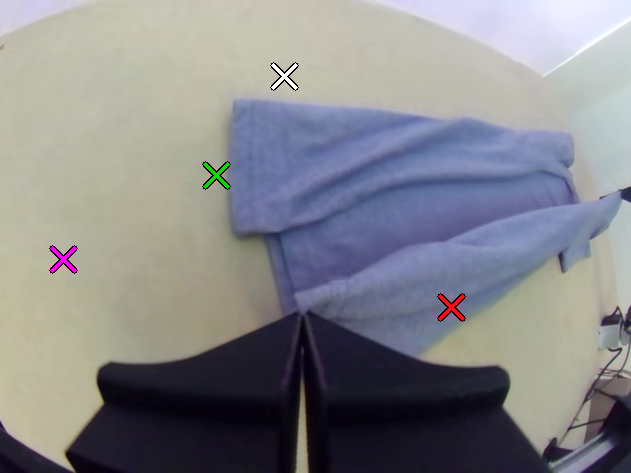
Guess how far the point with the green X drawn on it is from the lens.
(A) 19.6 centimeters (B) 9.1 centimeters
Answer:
A
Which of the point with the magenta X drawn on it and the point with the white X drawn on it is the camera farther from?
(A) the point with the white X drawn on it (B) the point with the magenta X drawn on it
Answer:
A
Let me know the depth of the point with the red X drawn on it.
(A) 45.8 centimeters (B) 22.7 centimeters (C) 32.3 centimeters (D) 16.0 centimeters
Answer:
B
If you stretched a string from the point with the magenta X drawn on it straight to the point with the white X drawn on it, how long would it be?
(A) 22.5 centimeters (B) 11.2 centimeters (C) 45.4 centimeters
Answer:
A
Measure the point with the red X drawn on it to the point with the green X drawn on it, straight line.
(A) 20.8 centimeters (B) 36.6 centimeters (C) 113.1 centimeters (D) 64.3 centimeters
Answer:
A
